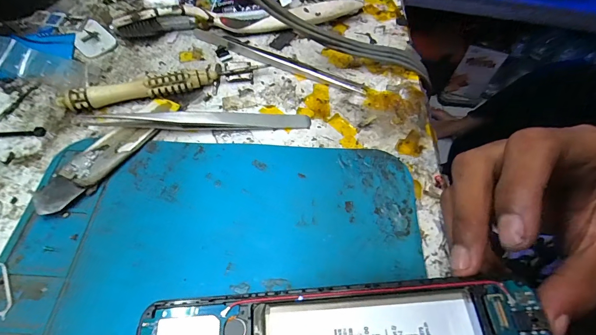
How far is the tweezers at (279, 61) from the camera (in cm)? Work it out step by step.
Opposite edges: (193, 31), (366, 93)
Actual span across the line of sight ≈ 12.9 cm
Span in pixels = √((366 - 193)² + (93 - 31)²) = 184 px
Focal length ≈ 320 px
Distance = focal length × actual span / span in pixels = 320 × 12.9 / 184 = 22.4 cm
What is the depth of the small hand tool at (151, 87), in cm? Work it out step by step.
Opposite edges: (57, 103), (269, 65)
Actual span across the line of sight ≈ 13.7 cm
Span in pixels = √((269 - 57)² + (103 - 65)²) = 215 px
Distance = focal length × actual span / span in pixels = 320 × 13.7 / 215 = 20.4 cm
